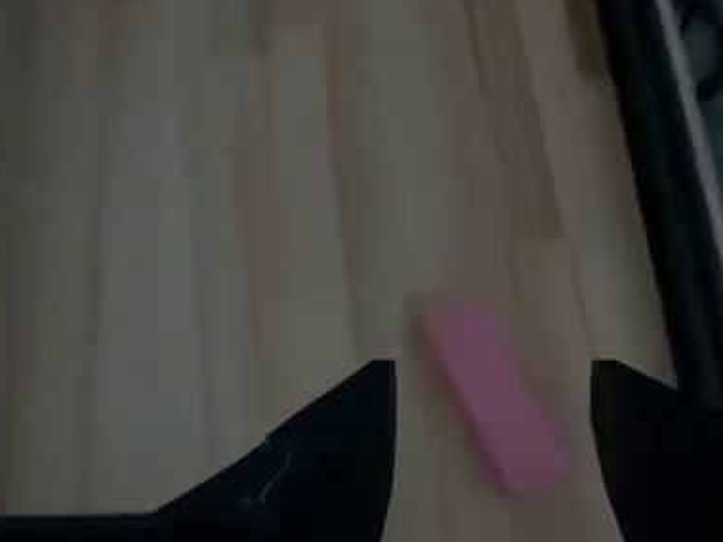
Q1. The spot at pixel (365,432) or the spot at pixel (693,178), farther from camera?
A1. the spot at pixel (693,178)

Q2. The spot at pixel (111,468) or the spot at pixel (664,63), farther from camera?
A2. the spot at pixel (664,63)

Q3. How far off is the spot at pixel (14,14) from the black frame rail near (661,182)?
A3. 281mm

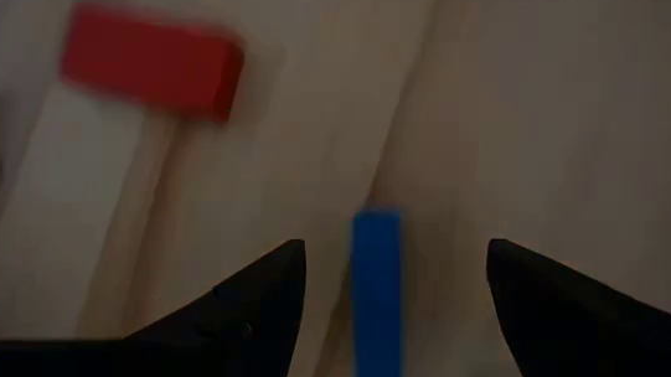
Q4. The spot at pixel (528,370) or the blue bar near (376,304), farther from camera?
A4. the blue bar near (376,304)

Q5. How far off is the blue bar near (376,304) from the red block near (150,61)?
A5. 118mm

